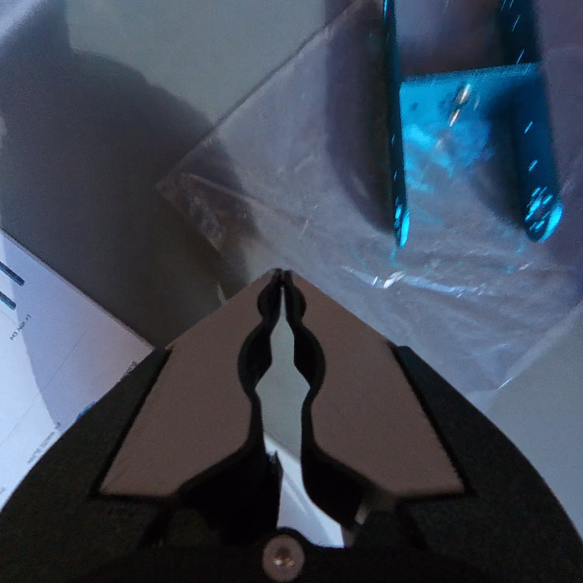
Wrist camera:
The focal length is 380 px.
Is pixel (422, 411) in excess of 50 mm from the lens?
yes
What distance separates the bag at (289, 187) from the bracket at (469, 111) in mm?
86 mm
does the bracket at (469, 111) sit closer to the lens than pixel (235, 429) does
no
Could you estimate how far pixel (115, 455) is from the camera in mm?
68 mm
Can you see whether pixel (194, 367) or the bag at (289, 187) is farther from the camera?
the bag at (289, 187)
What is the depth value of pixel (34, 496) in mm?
61 mm
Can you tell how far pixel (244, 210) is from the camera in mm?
186 mm
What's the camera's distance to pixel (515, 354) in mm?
155 mm
